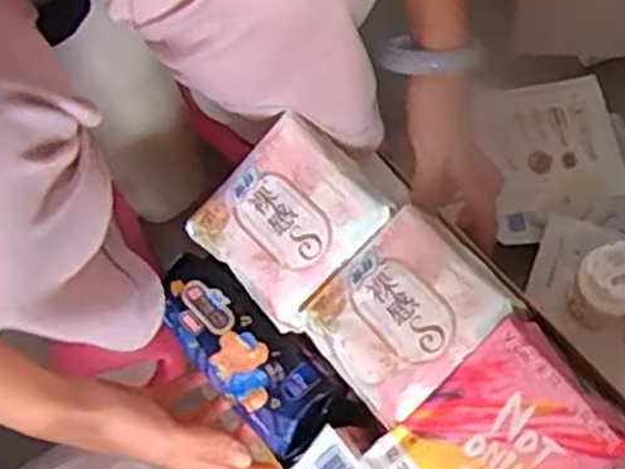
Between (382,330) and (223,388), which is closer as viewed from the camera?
(382,330)

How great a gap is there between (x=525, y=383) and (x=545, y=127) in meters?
0.375

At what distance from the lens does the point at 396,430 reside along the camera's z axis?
461 millimetres

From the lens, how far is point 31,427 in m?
0.498

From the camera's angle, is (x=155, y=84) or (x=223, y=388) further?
(x=155, y=84)

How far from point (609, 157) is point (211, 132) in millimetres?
371

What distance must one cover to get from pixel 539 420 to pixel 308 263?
0.166 m

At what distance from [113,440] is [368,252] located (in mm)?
199

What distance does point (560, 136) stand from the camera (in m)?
0.740

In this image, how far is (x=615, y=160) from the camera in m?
0.730

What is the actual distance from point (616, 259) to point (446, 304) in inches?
5.65

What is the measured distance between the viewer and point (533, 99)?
751mm

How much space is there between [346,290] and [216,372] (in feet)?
0.368

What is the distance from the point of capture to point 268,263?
504mm

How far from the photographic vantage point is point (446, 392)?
1.506 ft

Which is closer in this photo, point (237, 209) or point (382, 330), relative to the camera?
point (382, 330)

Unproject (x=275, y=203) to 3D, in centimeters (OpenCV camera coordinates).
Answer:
(-2.3, -2.0, 51.4)

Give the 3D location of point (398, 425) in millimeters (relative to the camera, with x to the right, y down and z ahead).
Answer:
(50, 111, 461)

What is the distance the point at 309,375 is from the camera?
517 millimetres

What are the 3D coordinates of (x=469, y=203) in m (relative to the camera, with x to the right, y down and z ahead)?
(0.109, -0.022, 0.552)

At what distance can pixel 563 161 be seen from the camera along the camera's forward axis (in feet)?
2.407

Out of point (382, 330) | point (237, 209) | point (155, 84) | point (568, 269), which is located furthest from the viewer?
point (155, 84)

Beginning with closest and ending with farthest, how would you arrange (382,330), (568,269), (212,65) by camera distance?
(212,65) → (382,330) → (568,269)
